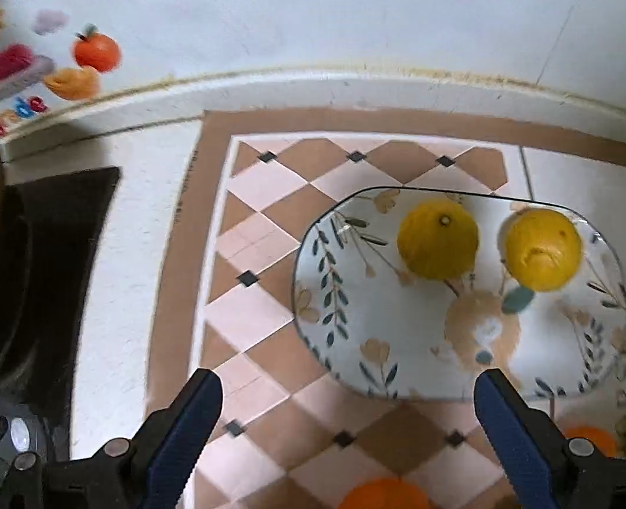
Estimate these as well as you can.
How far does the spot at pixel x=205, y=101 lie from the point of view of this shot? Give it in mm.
That's 345 mm.

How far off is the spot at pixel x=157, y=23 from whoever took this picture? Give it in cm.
Its depth is about 25.9 cm.

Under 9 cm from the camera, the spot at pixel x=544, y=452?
Yes

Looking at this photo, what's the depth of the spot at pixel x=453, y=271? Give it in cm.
Depth: 23.1 cm.

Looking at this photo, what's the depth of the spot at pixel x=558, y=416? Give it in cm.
21.6 cm or so.

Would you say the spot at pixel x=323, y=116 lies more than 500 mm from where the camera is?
No

